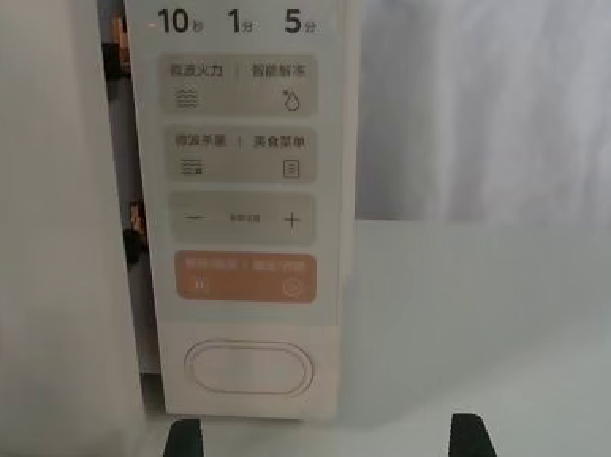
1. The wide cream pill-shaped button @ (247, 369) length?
0.057 meters
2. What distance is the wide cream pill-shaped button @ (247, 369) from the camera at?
0.278 meters
